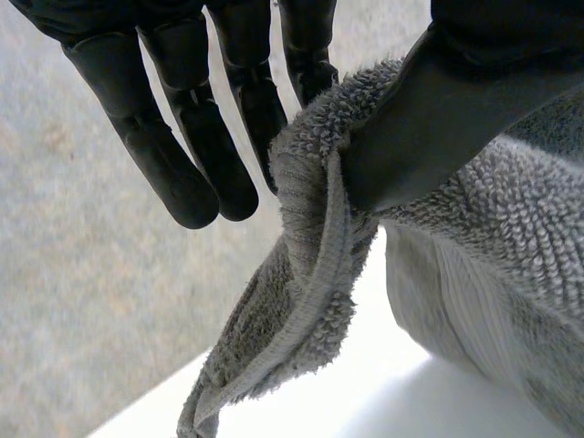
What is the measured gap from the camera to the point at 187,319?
1.972ft

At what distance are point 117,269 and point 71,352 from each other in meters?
0.140

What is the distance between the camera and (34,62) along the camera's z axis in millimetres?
494

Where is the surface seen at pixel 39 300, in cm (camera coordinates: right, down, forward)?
(-37.0, 11.5, 51.9)

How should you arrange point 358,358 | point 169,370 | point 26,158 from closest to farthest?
point 358,358, point 26,158, point 169,370

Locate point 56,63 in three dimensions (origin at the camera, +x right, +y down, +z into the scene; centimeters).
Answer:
(-33.8, -22.6, 50.6)

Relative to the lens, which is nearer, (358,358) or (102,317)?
(358,358)

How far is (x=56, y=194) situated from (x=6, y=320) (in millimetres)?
192

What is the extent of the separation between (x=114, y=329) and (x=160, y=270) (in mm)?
114

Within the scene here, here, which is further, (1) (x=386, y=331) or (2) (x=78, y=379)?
(2) (x=78, y=379)

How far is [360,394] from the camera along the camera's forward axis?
0.376 metres

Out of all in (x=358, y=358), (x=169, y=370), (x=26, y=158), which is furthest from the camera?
(x=169, y=370)

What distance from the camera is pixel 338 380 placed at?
0.405 m

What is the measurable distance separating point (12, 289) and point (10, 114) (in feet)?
0.807

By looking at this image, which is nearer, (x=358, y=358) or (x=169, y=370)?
(x=358, y=358)

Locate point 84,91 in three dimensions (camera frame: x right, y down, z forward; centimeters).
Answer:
(-30.5, -19.1, 52.0)

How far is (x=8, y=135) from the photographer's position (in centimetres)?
49.1

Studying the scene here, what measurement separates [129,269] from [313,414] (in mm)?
360

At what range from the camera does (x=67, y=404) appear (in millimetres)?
542

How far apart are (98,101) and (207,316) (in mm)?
379

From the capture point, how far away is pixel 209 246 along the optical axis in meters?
0.606

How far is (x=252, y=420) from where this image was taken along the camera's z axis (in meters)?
0.411

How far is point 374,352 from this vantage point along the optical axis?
415 mm
